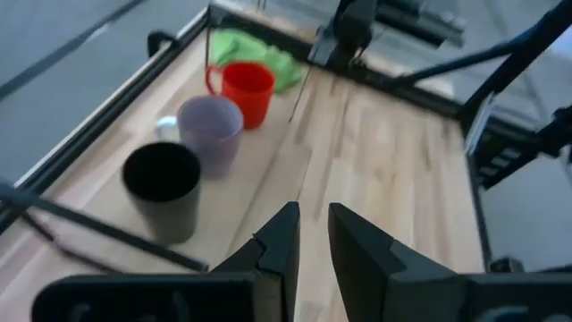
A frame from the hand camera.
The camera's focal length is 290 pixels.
farther target (the spot at (250,170), the spot at (135,50)) = The spot at (135,50)
the spot at (231,287) vs the spot at (259,220) farther = The spot at (259,220)
more remote of the spot at (372,141) and the spot at (33,293) = The spot at (372,141)
Distance (the spot at (372,141), the spot at (231,287)) = 0.649 m
sensor-to-spot at (489,171) distance = 0.937 m
line length the spot at (489,171) to the spot at (135,50) = 2.109 m
